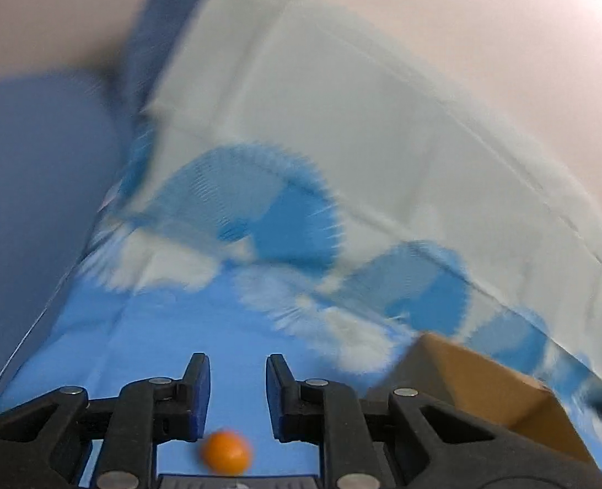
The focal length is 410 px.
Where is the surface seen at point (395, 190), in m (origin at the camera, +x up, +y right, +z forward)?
(0.080, 0.141, 0.597)

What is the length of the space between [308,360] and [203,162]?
10.94 inches

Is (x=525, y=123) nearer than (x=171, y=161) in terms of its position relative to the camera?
No

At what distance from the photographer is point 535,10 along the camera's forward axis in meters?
0.681

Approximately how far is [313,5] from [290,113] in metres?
0.163

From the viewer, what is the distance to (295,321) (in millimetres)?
535

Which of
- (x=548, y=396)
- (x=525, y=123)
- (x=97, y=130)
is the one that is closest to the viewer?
(x=97, y=130)

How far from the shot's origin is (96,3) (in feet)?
1.839

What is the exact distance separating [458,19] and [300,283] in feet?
1.942

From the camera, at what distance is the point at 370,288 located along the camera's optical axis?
0.629 meters

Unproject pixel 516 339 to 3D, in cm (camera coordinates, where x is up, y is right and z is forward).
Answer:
(-18.8, 45.4, 75.5)

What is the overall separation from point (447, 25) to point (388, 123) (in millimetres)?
313

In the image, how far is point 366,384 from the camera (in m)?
0.503

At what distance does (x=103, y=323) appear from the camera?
352mm

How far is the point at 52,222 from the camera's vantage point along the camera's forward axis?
0.252 metres

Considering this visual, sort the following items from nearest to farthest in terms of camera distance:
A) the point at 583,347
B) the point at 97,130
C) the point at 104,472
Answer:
the point at 104,472 → the point at 97,130 → the point at 583,347

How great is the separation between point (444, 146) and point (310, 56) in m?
0.245

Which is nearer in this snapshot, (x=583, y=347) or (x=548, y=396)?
(x=548, y=396)

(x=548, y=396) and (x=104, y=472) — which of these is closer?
(x=104, y=472)

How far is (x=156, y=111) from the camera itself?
478 mm

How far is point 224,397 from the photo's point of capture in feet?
1.182

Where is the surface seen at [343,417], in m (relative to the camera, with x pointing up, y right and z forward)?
(-0.038, 0.010, 0.086)

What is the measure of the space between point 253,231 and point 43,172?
0.334 metres
